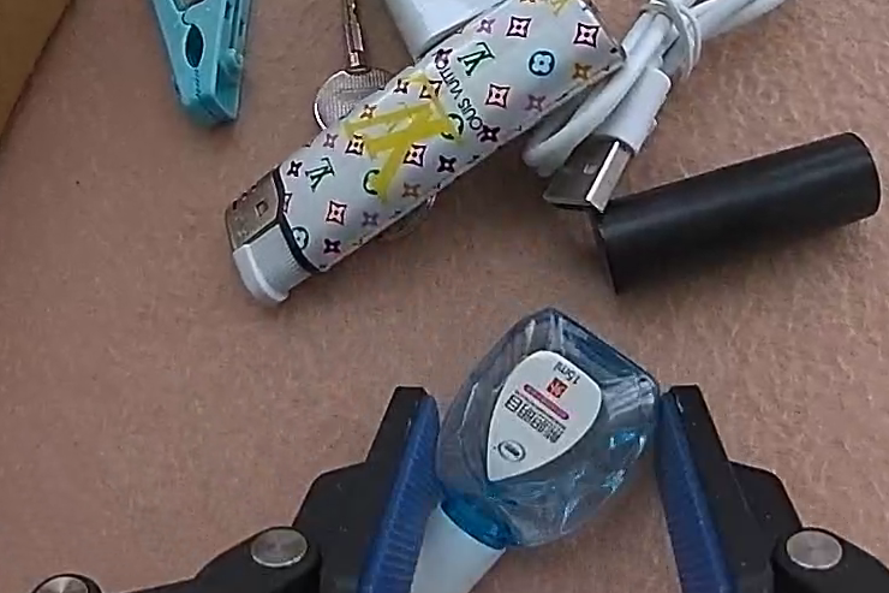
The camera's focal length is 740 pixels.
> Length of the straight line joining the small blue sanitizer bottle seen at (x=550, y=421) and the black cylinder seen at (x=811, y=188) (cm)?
6.0 centimetres
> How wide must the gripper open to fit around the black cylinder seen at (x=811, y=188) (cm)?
1.4 centimetres
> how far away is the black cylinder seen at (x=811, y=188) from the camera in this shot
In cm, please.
12.4 centimetres
